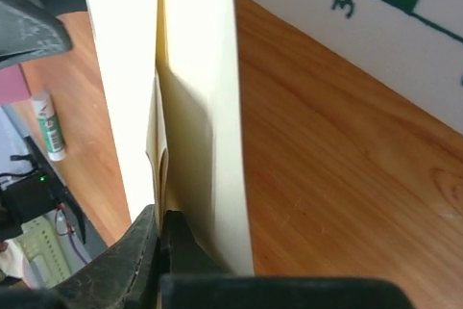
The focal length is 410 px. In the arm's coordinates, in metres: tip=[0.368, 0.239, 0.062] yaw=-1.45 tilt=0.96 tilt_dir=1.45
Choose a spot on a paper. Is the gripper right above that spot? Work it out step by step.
Paper: at (454, 13)
Spot straight below the gripper: (259, 166)
Error right in the image: about 0.052 m
Error up in the image: about 0.077 m
Image right, in the arm's axes = (cos(yaw), sin(yaw)) = (cos(-1.45), sin(-1.45)) = (0.121, -0.993)
Image up, in the arm's axes = (-sin(yaw), cos(yaw)) = (0.993, 0.121)
Move = error right * image right + error up * image up = 0.052 * (0.121, -0.993) + 0.077 * (0.993, 0.121) = (0.083, -0.042) m
Goal = tip + move = (0.368, 0.239) + (0.083, -0.042) = (0.451, 0.197) m
Distance to move = sqrt(0.083^2 + (-0.042)^2) = 0.093 m
Lined up (within 0.02 m)? 0.093 >= 0.02, so no
